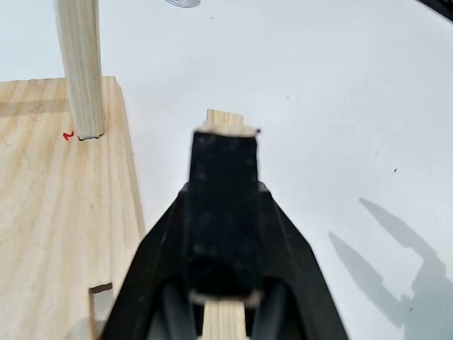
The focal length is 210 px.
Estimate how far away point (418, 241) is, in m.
0.198
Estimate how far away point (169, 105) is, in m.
0.213
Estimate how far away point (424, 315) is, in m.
0.169
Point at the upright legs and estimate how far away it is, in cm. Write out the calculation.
Position in the image: (80, 71)
Edges: (65, 70), (100, 67)
Apparent span = √((100 − 65)² + (70 − 67)²) = 35 px
True span ≈ 1.9 cm
Depth = focal length × true span / apparent span = 210 × 1.9 / 35 = 11.4 cm
